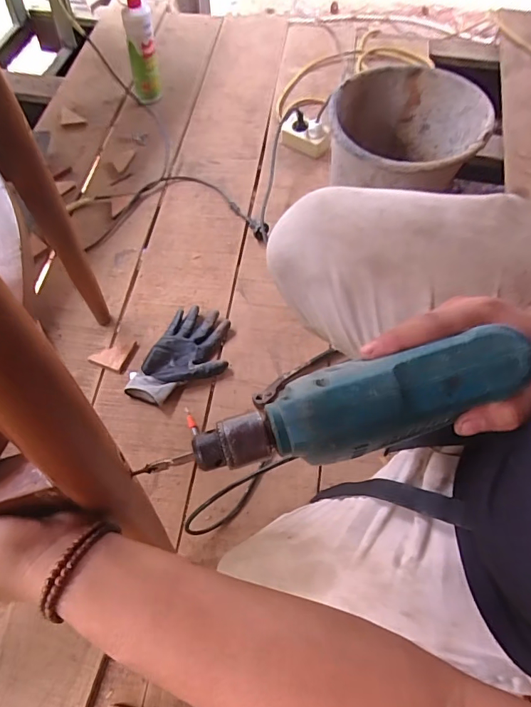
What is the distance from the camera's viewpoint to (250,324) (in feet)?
2.77

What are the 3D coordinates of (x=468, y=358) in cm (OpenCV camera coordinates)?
(12.1, 0.7, 28.9)

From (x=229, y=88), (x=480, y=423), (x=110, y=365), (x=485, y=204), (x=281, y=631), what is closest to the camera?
(x=281, y=631)

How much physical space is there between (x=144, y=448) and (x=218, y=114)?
35.49 inches

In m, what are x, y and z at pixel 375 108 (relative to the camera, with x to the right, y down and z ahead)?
(0.192, -0.439, 0.937)

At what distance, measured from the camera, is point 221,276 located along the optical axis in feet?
2.98

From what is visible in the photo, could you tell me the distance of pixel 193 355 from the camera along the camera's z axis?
0.78m

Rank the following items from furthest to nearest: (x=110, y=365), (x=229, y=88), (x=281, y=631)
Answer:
(x=229, y=88) → (x=110, y=365) → (x=281, y=631)

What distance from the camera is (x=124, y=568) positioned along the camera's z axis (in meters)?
0.23

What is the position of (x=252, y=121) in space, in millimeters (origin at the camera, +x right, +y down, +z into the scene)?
(-47, -551, 1197)

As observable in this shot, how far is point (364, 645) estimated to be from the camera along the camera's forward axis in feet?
0.75

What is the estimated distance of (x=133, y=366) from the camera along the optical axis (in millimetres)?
782

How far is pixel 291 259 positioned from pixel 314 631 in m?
0.34

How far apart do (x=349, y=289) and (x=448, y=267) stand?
3.31 inches

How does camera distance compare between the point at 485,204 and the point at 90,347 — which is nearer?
the point at 485,204

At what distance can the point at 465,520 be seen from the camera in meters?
0.39

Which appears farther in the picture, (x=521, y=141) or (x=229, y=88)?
(x=229, y=88)

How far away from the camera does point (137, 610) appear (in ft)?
0.70

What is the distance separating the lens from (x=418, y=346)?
0.30 m

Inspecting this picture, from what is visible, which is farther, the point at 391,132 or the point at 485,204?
the point at 391,132

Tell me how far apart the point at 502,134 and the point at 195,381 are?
888 mm

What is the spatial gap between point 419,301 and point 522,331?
0.13m

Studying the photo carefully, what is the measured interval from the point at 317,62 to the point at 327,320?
105.7 centimetres
